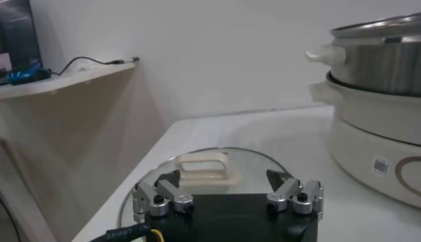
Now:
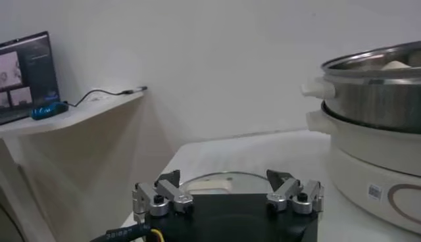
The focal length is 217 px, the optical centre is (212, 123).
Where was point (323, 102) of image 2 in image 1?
[329, 73]
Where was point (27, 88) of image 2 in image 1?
[6, 54]
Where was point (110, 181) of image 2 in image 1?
[100, 158]
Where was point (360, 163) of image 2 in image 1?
[367, 135]
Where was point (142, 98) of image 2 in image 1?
[133, 70]
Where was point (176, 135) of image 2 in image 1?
[169, 111]
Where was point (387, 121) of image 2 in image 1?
[405, 86]
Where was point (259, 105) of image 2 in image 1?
[257, 81]
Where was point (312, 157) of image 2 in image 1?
[310, 134]
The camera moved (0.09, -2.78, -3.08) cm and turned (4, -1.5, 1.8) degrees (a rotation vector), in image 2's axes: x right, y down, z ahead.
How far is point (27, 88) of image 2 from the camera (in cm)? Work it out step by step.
Match in image 1: (6, 54)
Lens distortion: small
Corrected for the turn = (6, 54) rotated by (-4, 1.5, -1.8) degrees = (18, 78)
Shift in y = 78 - 88 = -10 px
Pixels from centre = 78 - 123 = -45 px
Depth = (focal length * move down - pixels from centre * move ahead) / shift = (217 * (-2.78) - (-45) * (-3.08)) / (-10) = (-603.26 - 138.6) / (-10) = -741.86 / (-10) = 74.2 cm
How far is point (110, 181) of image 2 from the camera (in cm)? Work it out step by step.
Match in image 1: (100, 158)
Lens distortion: small
Corrected for the turn = (100, 158) rotated by (-4, 1.5, -1.8) degrees = (107, 177)
Shift in y = 177 - 181 = -4 px, too small to triangulate
Estimated depth ~ 88.2 cm
